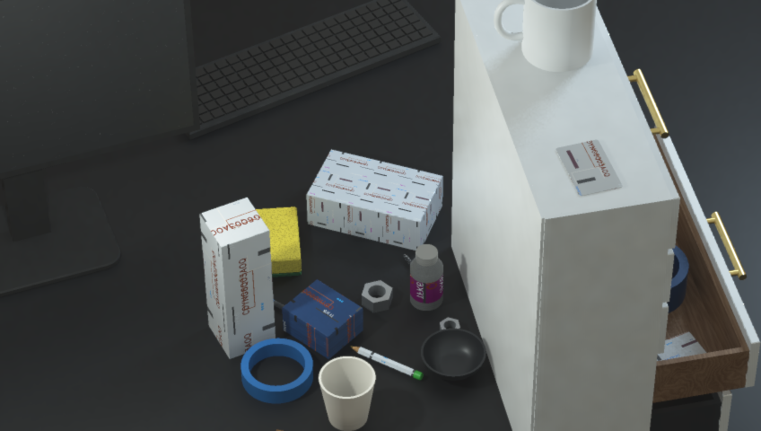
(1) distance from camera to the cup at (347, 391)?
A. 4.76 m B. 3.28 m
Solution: B. 3.28 m
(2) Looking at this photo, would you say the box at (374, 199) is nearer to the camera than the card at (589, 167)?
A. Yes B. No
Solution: B. No
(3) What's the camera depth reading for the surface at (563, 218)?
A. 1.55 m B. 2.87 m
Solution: B. 2.87 m
